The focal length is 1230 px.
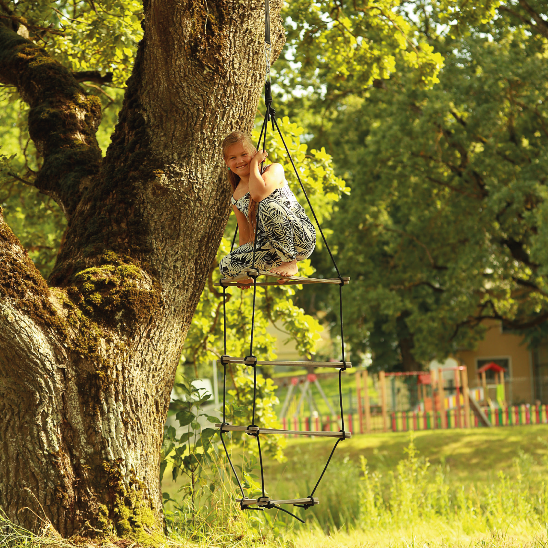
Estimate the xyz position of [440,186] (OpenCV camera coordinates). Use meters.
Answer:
(4.63, -2.43, 34.28)

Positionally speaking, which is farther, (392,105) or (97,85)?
(392,105)

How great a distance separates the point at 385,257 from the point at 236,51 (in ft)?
108

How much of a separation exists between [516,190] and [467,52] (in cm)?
430

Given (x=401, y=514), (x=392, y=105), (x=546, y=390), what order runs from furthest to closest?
1. (x=546, y=390)
2. (x=392, y=105)
3. (x=401, y=514)

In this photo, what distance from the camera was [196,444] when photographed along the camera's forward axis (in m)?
10.0

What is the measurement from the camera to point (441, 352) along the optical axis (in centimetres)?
3650

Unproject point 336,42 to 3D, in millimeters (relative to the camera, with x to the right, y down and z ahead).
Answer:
(821, -3051, 16234)

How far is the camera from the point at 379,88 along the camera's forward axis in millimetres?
33687

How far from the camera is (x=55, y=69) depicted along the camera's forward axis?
34.9ft

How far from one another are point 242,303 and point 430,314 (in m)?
21.4

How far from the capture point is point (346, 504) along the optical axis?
1839 centimetres

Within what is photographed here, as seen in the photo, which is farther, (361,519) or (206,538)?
(361,519)

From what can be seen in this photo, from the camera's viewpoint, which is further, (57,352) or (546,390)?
(546,390)

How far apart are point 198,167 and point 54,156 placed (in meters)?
1.89

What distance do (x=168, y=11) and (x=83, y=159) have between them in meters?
2.08

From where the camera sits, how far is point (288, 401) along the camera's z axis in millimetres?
46656

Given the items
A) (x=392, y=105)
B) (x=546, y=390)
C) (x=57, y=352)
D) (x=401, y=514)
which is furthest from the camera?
(x=546, y=390)

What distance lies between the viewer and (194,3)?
8219 mm

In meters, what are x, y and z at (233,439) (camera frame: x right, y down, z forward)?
(-0.50, 2.05, 15.33)

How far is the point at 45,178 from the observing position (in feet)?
32.5

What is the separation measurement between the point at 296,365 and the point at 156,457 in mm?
1590

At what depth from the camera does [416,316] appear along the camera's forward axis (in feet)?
119
